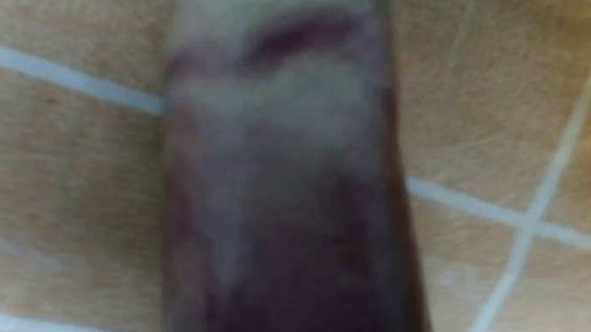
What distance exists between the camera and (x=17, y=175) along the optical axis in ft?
0.363

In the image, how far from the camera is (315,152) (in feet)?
0.313

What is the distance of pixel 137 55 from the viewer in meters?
0.112

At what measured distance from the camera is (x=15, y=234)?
0.112m

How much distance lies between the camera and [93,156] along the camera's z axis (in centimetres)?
11.3

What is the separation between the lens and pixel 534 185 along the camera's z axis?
0.448 feet

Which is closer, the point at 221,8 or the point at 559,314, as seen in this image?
the point at 221,8

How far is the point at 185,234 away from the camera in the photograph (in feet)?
0.323

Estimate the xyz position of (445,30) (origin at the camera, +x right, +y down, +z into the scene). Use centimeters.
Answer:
(2.3, -2.1, 12.4)

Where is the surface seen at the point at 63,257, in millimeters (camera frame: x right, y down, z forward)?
(-34, 14, 115)

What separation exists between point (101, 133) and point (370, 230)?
0.138ft

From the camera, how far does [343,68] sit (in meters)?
0.098

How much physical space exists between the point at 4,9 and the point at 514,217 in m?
0.088

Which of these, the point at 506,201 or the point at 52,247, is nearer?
the point at 52,247

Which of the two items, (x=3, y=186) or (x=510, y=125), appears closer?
(x=3, y=186)

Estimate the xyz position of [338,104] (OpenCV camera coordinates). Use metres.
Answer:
(0.005, -0.008, 0.097)

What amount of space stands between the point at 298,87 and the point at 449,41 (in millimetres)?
39

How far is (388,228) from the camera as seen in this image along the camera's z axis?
4.04 inches

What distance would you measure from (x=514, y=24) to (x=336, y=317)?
0.061 meters
